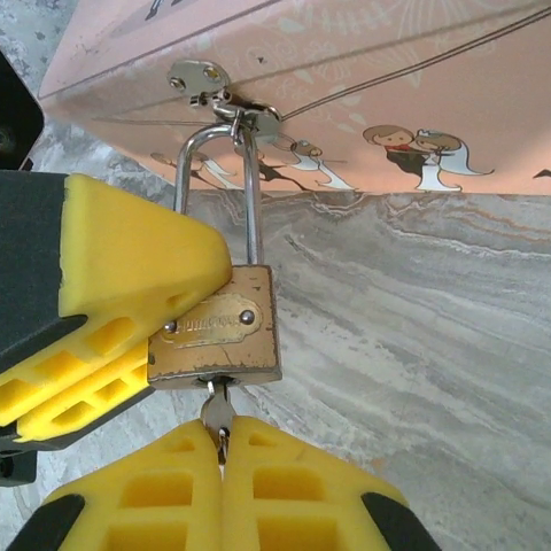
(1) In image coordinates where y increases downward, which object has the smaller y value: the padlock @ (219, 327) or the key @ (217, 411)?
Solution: the padlock
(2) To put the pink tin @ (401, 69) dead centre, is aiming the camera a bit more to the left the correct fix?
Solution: no
